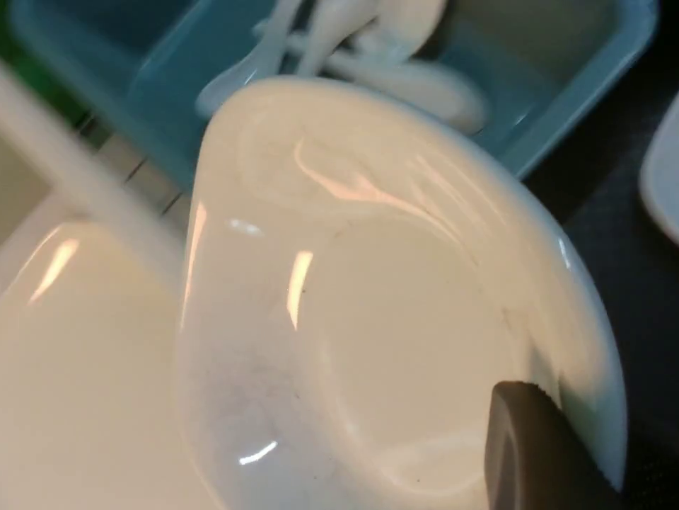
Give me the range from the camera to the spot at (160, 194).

About 0.432 metres.

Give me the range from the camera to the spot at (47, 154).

About 0.284 metres.

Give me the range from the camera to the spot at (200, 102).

About 0.411 metres.

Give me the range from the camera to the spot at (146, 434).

About 0.386 metres.

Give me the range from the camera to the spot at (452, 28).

About 0.395 metres.

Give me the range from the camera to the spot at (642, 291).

About 0.342 metres.

